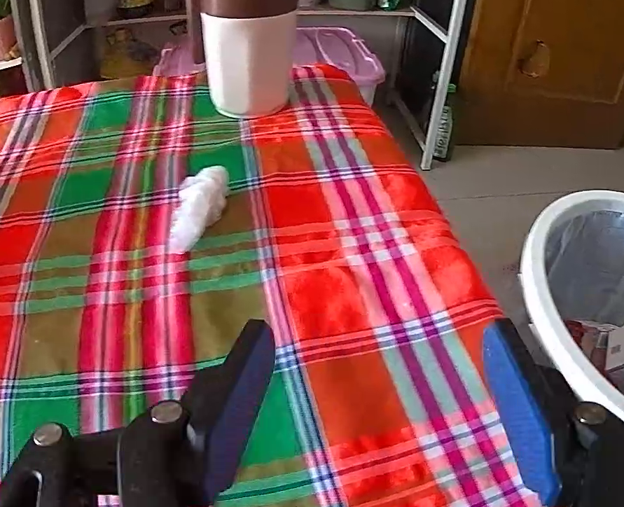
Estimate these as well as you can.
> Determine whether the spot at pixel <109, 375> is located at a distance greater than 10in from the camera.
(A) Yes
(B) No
B
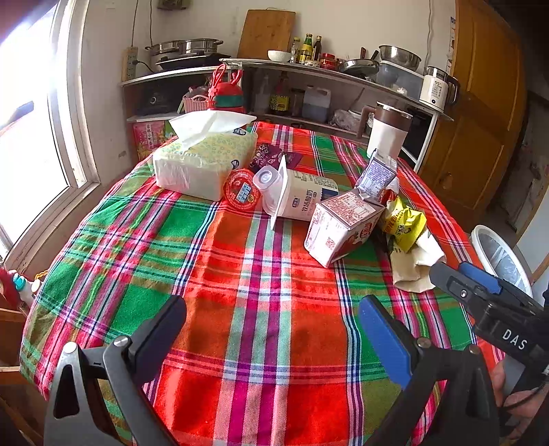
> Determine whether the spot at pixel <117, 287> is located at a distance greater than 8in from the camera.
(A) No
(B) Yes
A
